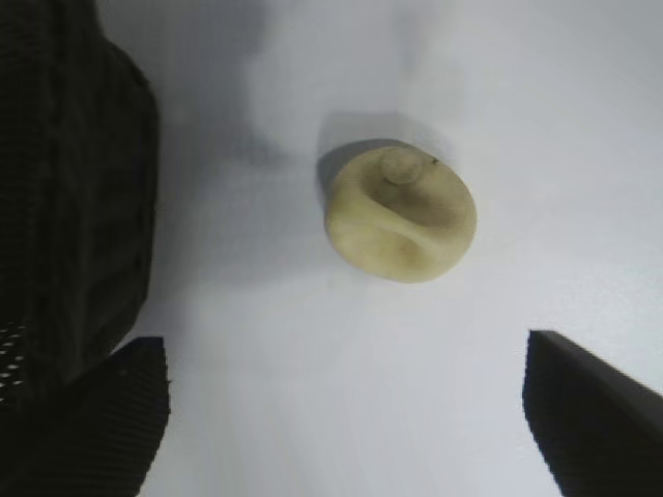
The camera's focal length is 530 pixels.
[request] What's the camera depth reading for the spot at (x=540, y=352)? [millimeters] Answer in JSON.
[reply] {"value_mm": 112}
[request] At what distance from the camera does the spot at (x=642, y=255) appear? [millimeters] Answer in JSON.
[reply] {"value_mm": 249}
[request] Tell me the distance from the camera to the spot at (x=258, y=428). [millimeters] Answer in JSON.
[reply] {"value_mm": 272}
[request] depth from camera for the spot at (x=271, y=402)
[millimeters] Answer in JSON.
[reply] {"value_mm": 271}
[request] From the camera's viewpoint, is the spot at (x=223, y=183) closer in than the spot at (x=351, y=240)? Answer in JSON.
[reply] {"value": false}
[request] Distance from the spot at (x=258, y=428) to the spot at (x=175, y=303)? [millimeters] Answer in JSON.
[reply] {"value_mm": 77}
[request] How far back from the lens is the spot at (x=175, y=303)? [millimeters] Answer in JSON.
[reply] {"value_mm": 277}
